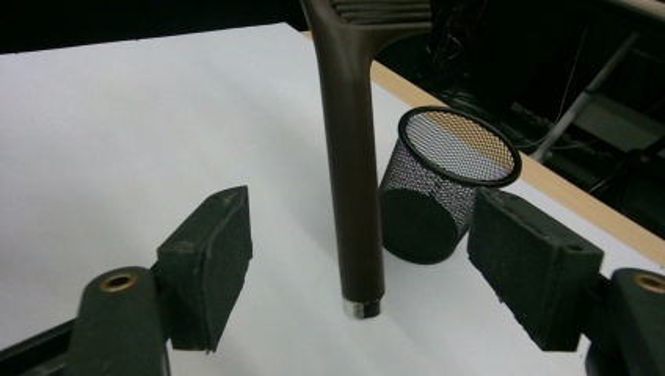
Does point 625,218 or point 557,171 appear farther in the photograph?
point 557,171

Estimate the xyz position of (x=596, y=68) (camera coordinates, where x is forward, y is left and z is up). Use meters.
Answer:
(1.434, -1.124, 0.507)

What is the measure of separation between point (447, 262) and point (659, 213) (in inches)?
32.93

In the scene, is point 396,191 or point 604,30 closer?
point 396,191

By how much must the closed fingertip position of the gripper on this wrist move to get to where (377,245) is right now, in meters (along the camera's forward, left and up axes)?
(0.026, -0.010, -0.017)

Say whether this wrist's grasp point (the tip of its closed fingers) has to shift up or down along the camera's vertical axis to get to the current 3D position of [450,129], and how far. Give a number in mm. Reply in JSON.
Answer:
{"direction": "up", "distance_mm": 54}

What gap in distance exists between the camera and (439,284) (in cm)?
27.0

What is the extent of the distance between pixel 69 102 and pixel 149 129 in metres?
0.088

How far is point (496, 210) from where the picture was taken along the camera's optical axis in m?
0.086

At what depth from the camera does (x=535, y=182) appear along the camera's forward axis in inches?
16.90

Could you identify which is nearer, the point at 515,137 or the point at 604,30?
the point at 604,30

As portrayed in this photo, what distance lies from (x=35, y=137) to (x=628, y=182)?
112.4 cm

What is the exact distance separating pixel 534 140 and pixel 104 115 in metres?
1.909

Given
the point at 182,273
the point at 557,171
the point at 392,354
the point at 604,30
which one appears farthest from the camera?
the point at 557,171

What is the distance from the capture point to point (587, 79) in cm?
148.1

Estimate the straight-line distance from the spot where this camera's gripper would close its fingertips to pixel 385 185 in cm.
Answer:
16.4

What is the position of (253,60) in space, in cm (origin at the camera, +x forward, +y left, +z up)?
(47.6, 11.0, 17.8)

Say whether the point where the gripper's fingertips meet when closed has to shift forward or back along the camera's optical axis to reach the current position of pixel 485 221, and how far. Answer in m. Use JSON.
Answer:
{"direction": "back", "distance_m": 0.022}

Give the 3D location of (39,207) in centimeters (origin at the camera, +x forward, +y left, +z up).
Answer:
(25.2, 21.7, -1.5)

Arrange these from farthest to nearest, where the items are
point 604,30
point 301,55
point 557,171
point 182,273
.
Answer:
point 557,171 → point 604,30 → point 301,55 → point 182,273

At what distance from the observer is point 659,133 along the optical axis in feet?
4.170

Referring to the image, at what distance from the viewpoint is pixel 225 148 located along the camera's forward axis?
0.337 metres

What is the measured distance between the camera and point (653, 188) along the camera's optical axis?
861mm

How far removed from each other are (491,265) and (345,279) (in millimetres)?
66

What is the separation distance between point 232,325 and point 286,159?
170 mm

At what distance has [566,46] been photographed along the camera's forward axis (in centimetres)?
151.8

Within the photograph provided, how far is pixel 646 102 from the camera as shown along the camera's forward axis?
56.23 inches
